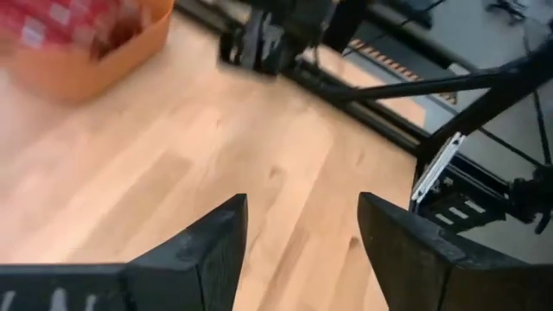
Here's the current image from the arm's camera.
depth from camera for the surface at 17,109
~39.1 centimeters

Has the orange tub at pixel 82,52 got more than 62 centimeters of space between it and the camera? Yes or no?
no

Which sits closer to the camera, the surface at 121,173 or the surface at 205,225, in this frame?
the surface at 205,225

